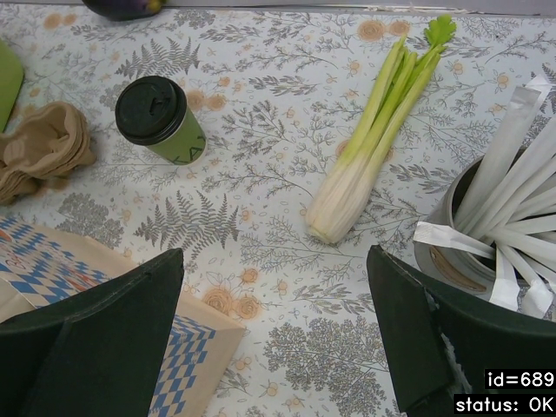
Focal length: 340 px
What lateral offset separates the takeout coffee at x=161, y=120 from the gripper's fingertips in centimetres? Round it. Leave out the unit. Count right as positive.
-13
